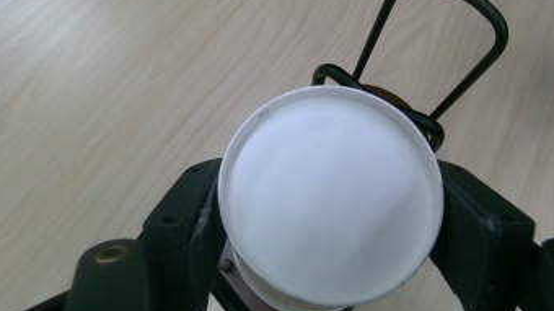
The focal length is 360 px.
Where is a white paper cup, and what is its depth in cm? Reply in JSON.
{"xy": [333, 197], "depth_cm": 8.1}
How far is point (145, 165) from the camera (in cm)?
27.4
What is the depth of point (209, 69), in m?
0.31
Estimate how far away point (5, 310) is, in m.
0.23
